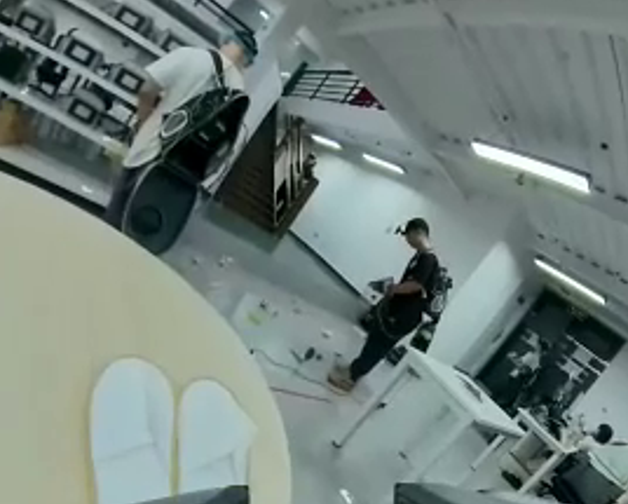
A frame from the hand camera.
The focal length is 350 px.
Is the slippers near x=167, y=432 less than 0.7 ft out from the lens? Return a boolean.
false

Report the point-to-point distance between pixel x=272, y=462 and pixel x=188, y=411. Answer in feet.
0.5 ft

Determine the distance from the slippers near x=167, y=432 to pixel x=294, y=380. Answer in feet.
7.4 ft

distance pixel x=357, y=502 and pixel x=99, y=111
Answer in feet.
11.4 ft

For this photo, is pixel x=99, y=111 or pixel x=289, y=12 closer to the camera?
pixel x=99, y=111

